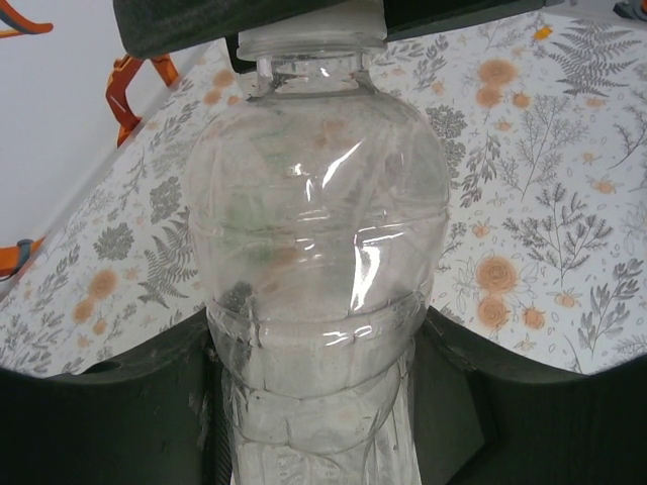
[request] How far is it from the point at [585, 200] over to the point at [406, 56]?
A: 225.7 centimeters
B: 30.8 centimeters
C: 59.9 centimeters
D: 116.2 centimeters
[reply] B
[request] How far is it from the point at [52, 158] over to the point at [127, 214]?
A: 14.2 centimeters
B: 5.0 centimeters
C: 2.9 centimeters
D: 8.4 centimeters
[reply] A
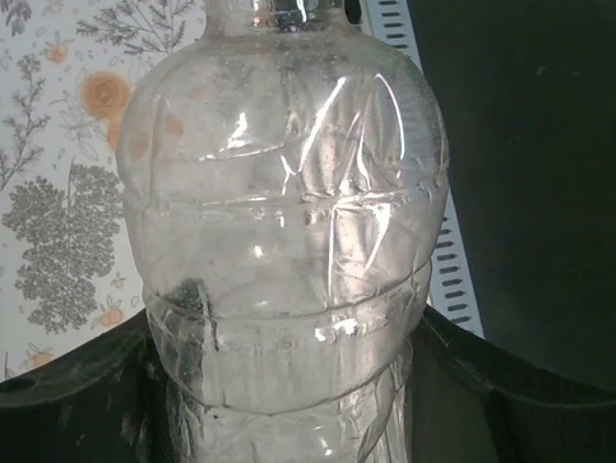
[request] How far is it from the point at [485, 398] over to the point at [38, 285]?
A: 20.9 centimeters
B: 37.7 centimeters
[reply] B
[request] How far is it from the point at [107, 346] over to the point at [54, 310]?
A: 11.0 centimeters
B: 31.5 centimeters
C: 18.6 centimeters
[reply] B
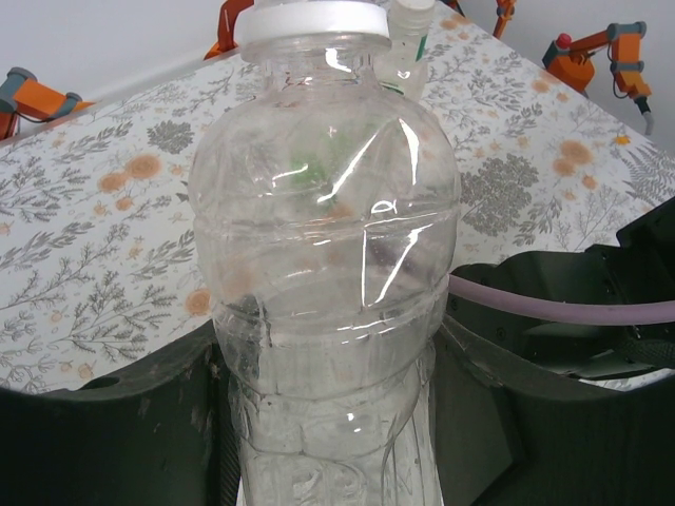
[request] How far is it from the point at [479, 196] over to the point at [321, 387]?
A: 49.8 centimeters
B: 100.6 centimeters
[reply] A
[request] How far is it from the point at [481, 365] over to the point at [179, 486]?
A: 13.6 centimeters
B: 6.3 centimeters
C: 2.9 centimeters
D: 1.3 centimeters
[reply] B
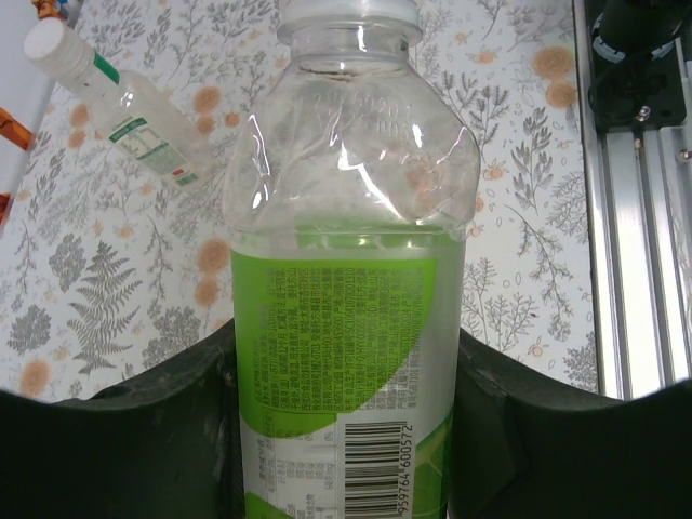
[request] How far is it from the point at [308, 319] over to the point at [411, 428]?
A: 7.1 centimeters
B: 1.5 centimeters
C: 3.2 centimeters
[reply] C
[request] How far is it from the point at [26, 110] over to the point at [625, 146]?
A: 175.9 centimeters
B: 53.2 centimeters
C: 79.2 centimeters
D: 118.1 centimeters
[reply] C
